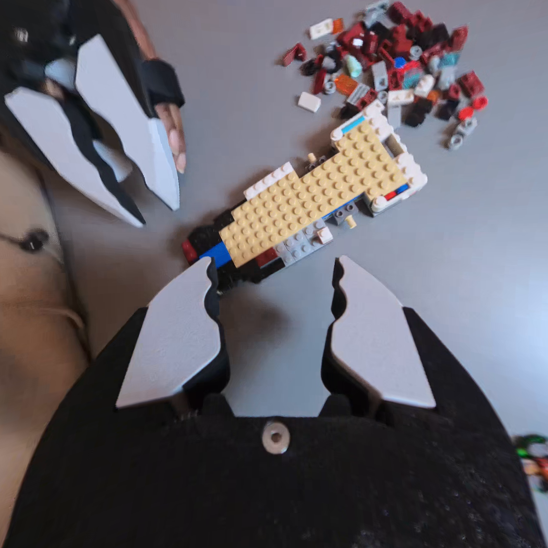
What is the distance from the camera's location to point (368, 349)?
0.240 feet

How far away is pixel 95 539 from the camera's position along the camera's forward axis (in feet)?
0.125

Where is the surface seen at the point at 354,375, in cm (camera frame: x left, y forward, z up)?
(-2.3, 6.6, -2.8)

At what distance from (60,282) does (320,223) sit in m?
0.262

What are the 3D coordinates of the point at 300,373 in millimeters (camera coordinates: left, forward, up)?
(-21, 182, -77)

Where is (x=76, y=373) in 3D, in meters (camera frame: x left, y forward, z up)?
(0.184, 0.223, -0.093)

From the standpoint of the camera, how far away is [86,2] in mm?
117

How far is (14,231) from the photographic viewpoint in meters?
0.219

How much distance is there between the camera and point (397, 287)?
0.165 metres

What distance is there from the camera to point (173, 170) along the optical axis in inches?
6.36

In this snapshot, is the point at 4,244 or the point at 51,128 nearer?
the point at 51,128

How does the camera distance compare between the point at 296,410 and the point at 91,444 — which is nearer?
the point at 91,444

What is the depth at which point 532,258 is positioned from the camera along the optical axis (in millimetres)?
144

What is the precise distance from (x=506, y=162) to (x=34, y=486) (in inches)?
9.83

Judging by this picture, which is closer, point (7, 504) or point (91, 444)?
point (91, 444)

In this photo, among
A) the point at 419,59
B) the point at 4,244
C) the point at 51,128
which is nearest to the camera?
the point at 51,128

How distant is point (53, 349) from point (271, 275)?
0.683 feet

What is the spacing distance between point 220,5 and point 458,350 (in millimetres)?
343

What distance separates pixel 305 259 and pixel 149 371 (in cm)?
13.7

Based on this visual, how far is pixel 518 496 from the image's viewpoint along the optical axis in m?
0.044

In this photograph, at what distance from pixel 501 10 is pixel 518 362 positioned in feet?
0.755

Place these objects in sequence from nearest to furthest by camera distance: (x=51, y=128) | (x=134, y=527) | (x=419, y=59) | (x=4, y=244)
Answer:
(x=134, y=527)
(x=51, y=128)
(x=419, y=59)
(x=4, y=244)

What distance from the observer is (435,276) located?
0.159 meters
